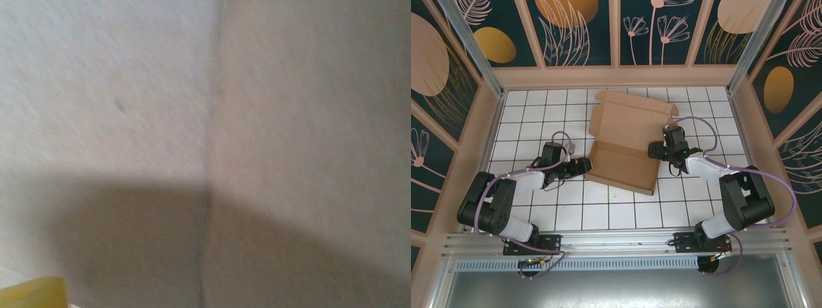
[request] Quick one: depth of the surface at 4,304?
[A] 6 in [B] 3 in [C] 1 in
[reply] B
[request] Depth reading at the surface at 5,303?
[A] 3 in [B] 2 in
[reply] A
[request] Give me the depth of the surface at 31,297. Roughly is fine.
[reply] 3 in
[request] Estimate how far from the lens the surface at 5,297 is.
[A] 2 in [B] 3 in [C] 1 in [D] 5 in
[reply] B
